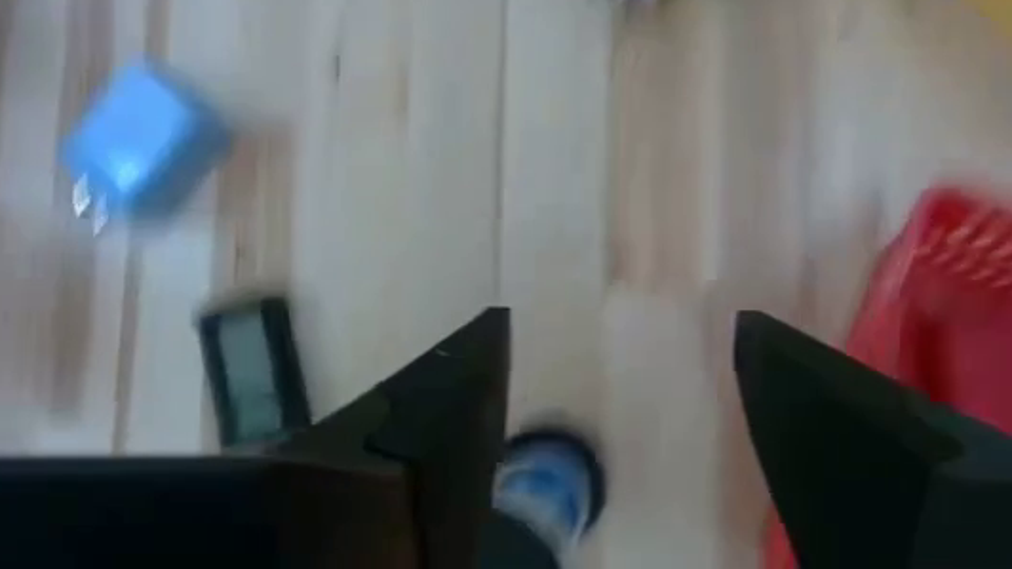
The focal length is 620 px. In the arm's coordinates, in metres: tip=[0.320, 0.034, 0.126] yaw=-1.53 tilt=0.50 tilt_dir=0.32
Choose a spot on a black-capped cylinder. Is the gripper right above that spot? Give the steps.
Black-capped cylinder: pixel (548, 484)
Spot straight below the gripper: (645, 321)
Error right in the picture ≈ -0.033 m
Error up in the picture ≈ -0.055 m
Picture right, in the arm's axes = (cos(yaw), sin(yaw)) = (cos(-1.53), sin(-1.53)) = (0.041, -0.999)
Picture up, in the arm's axes = (-sin(yaw), cos(yaw)) = (0.999, 0.041)
Move = error right · picture right + error up · picture up = -0.033 · (0.041, -0.999) + (-0.055) · (0.999, 0.041) = (-0.056, 0.031) m
Goal = tip + move = (0.320, 0.034) + (-0.056, 0.031) = (0.264, 0.065) m
Distance to move = √((-0.056)² + 0.031²) = 0.064 m
Lined up (within 0.02 m)? 0.064 ≥ 0.02, so no
